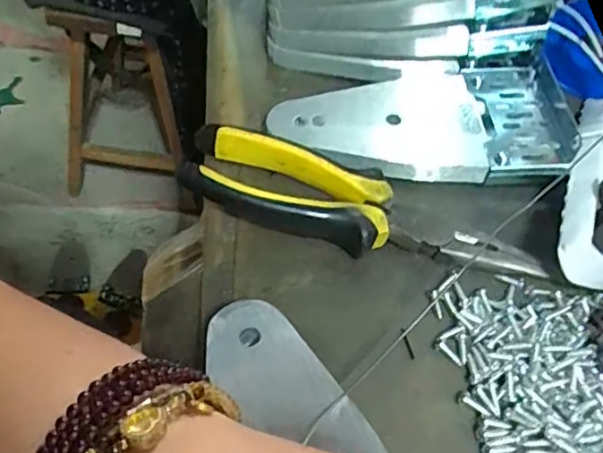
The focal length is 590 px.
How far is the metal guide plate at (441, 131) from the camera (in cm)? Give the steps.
Edge pixels: (269, 133), (569, 107)
Real size across the line of sight: about 16.7 cm
Size in the image = sqrt((569 - 269)^2 + (133 - 107)^2) = 301 px
Distance from the camera = focal length * real size / size in the image = 590 * 16.7 / 301 = 32.7 cm
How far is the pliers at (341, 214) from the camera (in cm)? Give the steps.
Edge pixels: (201, 165), (542, 277)
Real size across the line of sight: about 17.3 cm
Size in the image = sqrt((542 - 201)^2 + (277 - 165)^2) = 359 px
Distance from the camera = focal length * real size / size in the image = 590 * 17.3 / 359 = 28.4 cm
